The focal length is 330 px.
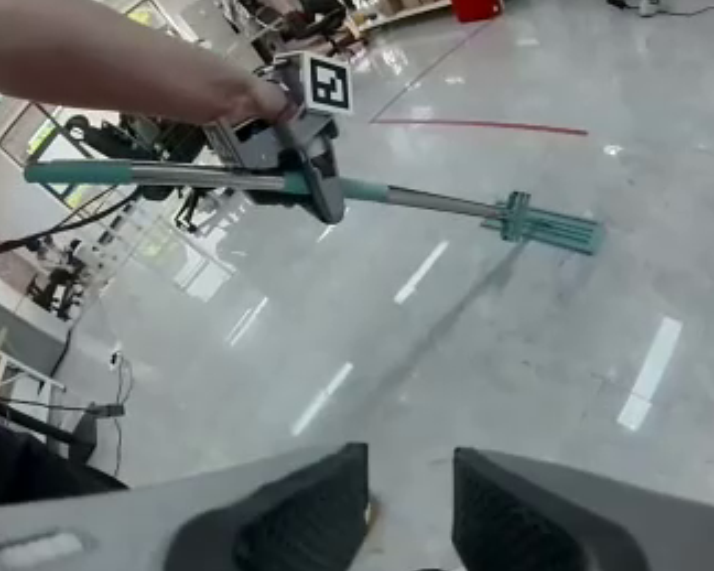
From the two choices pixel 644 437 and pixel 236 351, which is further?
pixel 236 351

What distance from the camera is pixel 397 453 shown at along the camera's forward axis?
70.3cm

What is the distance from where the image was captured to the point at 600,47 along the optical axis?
3.650 feet

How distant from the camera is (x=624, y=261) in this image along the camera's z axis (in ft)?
2.069

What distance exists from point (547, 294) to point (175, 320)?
66.12 inches

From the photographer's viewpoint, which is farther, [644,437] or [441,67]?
[441,67]

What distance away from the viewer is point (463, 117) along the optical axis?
1289 millimetres

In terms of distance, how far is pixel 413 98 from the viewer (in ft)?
5.367

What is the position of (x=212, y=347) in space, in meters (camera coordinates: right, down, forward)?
(-0.598, 0.250, 1.331)

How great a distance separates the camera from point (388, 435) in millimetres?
739

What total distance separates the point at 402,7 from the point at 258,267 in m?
2.704

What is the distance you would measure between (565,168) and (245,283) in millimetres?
1311

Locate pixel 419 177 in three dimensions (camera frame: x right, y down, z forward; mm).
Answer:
(231, -412, 1211)

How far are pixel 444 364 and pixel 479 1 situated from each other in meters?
2.477

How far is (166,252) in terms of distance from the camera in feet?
7.534

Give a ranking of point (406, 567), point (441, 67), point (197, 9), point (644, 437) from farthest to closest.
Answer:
point (197, 9) → point (441, 67) → point (406, 567) → point (644, 437)

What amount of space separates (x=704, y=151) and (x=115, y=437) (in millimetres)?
2589

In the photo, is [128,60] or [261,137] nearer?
[128,60]

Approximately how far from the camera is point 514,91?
48.10 inches

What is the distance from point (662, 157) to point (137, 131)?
2.506 m

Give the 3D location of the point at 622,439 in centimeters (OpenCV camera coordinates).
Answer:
(48.2, 28.9, 46.2)

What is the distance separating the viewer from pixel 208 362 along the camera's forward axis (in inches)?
50.99

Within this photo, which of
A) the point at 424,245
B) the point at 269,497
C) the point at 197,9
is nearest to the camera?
the point at 269,497
